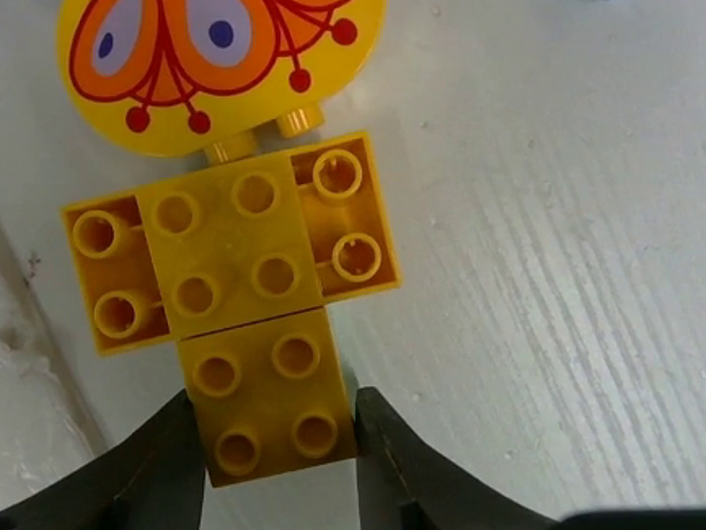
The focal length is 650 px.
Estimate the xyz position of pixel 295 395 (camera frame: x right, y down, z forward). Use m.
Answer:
(-0.011, 0.026, 0.127)

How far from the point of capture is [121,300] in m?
0.13

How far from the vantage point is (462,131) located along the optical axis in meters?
0.16

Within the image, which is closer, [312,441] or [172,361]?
[312,441]

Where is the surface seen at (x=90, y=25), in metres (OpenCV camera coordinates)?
(-0.049, -0.044, 0.120)

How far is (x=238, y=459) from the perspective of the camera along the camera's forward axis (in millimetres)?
128

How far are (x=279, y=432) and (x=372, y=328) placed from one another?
0.04 metres

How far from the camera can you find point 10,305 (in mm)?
154

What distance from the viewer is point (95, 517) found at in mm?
73

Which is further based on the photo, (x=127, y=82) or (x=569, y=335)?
(x=569, y=335)

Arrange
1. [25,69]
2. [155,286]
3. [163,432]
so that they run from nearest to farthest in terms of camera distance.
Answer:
[163,432] < [155,286] < [25,69]

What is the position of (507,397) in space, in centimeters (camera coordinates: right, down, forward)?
(3.7, 3.2, 15.7)

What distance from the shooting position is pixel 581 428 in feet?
0.52

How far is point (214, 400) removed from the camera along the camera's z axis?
0.13 meters

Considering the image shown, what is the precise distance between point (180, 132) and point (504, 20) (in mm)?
81

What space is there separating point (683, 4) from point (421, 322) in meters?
0.09

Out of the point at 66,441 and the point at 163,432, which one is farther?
the point at 66,441

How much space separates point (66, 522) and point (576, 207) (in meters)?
0.13

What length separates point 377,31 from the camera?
0.407 feet

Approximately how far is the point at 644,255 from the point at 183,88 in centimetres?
11.1

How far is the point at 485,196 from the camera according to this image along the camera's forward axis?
15.6cm

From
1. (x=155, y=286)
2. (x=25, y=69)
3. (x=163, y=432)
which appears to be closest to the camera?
(x=163, y=432)

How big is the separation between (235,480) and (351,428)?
0.03 m
